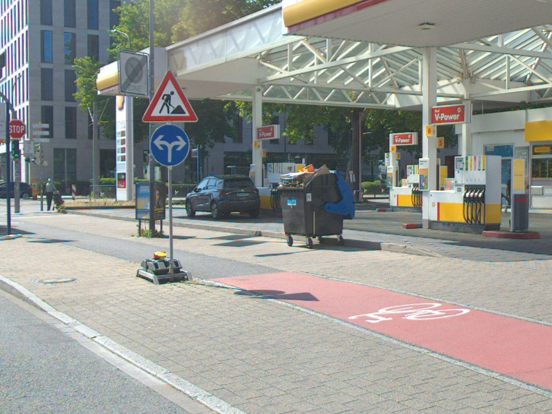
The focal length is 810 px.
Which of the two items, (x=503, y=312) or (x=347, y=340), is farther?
(x=503, y=312)

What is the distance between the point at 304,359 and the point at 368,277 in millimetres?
4945

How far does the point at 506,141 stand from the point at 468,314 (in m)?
29.4

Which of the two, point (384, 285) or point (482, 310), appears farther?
point (384, 285)

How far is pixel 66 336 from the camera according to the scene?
28.7 feet

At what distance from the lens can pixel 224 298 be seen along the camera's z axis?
34.9 feet

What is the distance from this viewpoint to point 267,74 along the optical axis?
32.5m

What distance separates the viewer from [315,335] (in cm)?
804

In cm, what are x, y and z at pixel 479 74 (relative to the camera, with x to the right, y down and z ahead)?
(946, -591, 3711)

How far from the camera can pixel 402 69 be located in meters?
35.8

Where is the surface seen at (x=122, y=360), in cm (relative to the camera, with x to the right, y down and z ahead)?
(-140, 134, 760)

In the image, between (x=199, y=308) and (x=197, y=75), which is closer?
(x=199, y=308)

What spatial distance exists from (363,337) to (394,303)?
1.84 metres

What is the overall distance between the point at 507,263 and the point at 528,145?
24.0m

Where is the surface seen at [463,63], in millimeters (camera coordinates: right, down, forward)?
(8314, -6085, 35409)

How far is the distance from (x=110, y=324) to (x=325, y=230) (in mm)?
7865

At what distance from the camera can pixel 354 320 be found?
342 inches

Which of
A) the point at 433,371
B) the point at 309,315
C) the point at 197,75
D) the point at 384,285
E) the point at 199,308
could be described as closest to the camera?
the point at 433,371

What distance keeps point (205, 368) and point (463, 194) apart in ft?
50.4

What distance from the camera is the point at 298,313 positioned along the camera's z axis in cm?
920

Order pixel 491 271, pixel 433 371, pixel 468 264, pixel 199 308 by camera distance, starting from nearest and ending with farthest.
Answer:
pixel 433 371 < pixel 199 308 < pixel 491 271 < pixel 468 264

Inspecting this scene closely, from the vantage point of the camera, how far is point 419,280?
11400 millimetres

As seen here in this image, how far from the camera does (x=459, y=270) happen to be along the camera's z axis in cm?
1225
